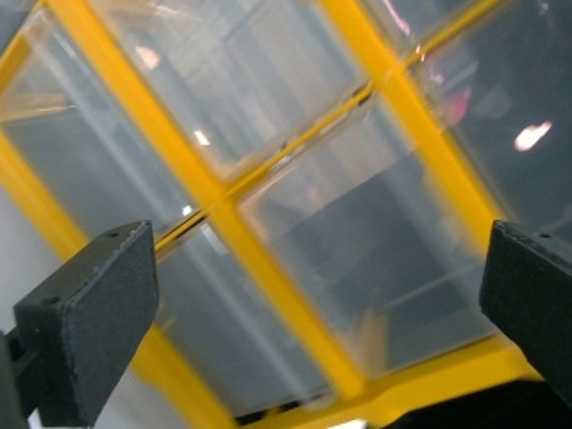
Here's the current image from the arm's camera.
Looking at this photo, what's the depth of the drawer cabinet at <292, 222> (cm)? Depth: 17.8 centimetres.
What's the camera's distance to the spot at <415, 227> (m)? About 0.160 metres from the camera.
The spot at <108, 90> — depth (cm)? About 17.7 centimetres from the camera.
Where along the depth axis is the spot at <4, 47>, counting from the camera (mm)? The spot at <4, 47> sits about 194 millimetres away.
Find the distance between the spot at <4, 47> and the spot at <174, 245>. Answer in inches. Straight line: 5.2 inches.
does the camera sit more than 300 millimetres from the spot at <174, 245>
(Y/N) N
